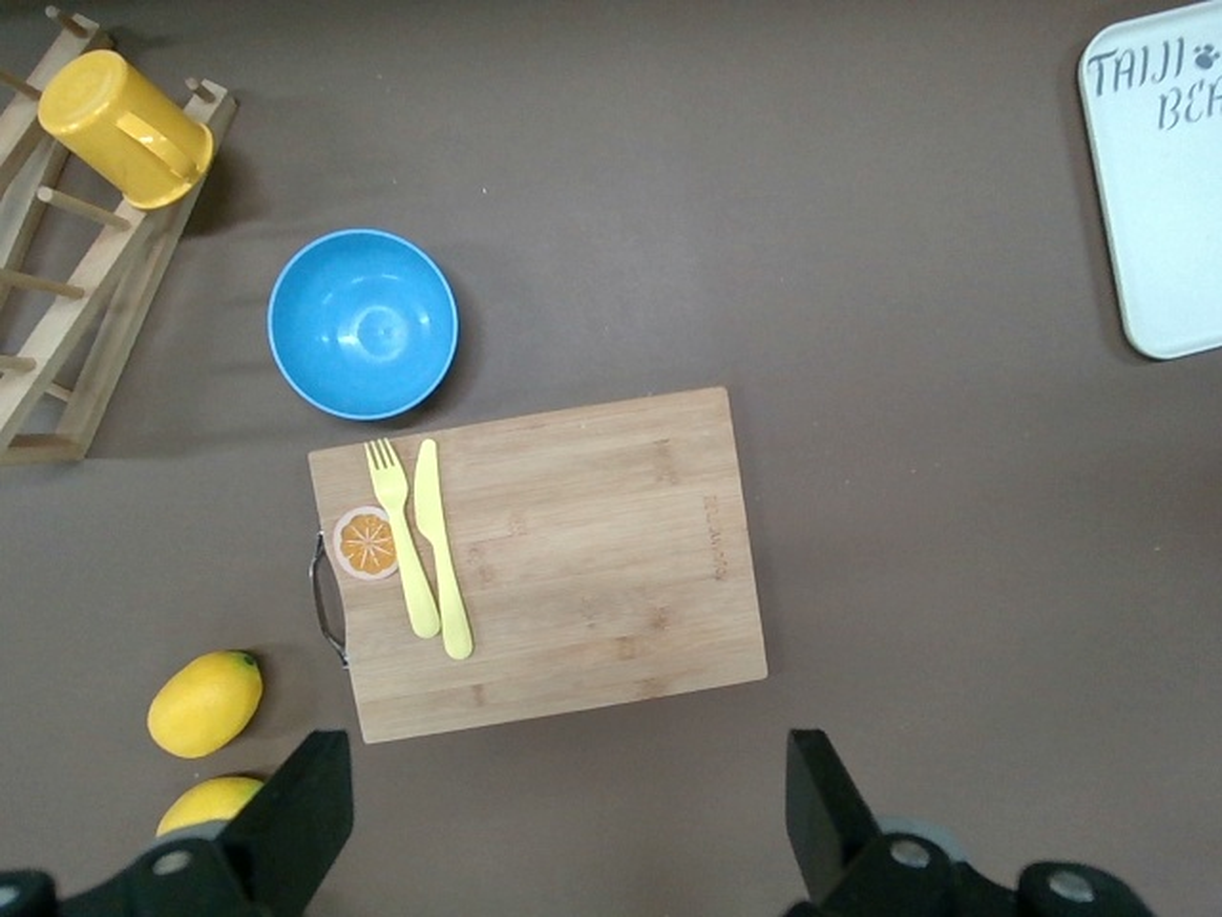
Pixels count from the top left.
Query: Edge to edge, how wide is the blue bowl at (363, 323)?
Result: Probably around 0.137 m.
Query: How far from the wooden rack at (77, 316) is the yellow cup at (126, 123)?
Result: That's roughly 0.137 m.
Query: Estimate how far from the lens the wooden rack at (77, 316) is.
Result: 0.503 m from the camera.
